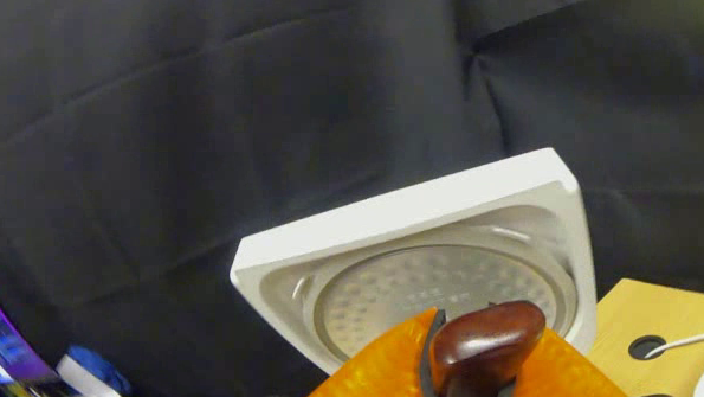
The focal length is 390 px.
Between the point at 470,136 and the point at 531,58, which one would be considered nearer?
the point at 531,58

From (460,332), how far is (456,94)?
2.329 feet

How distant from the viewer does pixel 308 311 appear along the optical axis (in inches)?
9.99

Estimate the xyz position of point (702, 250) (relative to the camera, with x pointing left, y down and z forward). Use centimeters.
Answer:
(-53.4, 12.2, 40.8)

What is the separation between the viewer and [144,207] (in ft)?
2.659

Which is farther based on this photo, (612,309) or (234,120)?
(234,120)

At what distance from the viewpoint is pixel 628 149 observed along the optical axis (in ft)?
1.554

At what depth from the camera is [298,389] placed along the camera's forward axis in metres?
1.048

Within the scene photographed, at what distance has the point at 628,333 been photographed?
1.400 ft

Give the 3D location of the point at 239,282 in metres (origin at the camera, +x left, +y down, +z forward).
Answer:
(0.076, 0.062, 0.236)

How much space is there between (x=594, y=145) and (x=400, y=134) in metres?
0.396

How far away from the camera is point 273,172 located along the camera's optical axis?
2.816 feet

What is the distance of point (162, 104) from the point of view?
2.527ft

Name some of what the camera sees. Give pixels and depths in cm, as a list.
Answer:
- spoon [485,344]: 8.8 cm
- open lid [426,261]: 23.0 cm

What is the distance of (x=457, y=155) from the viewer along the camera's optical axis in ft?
2.503

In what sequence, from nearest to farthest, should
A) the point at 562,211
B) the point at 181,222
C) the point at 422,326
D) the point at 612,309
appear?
the point at 422,326 < the point at 562,211 < the point at 612,309 < the point at 181,222

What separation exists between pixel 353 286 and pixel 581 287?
149 mm

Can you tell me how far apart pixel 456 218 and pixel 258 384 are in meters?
1.097
